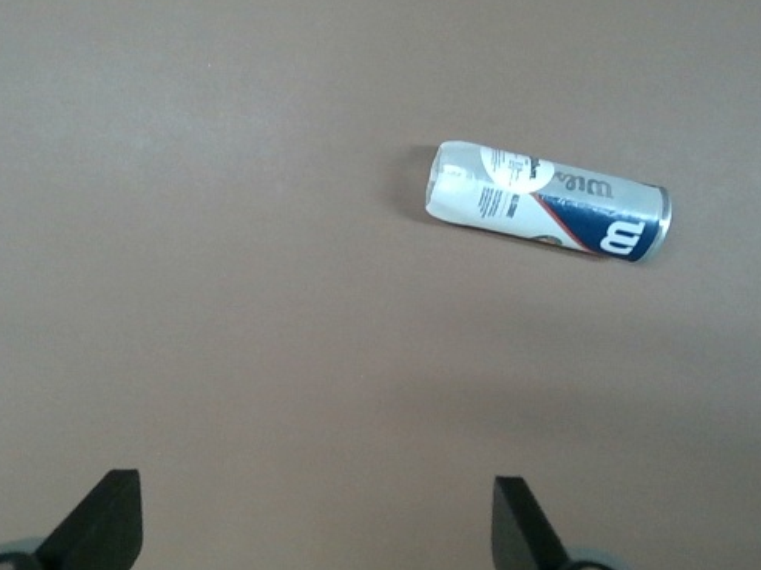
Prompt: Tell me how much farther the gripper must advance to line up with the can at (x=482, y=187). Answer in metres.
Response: 0.378 metres.

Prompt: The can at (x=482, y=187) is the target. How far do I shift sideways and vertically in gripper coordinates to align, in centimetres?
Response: 12.2 centimetres to the right, 11.4 centimetres up.

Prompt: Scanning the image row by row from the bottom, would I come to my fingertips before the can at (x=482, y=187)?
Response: Yes.

